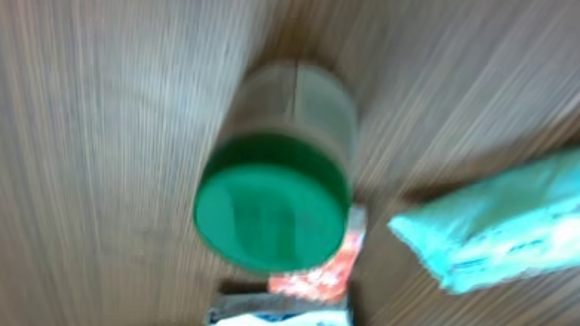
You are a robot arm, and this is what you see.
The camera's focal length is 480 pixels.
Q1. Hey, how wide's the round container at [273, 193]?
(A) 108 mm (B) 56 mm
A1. (B) 56 mm

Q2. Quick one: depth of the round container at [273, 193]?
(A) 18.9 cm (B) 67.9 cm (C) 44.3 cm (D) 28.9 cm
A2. (A) 18.9 cm

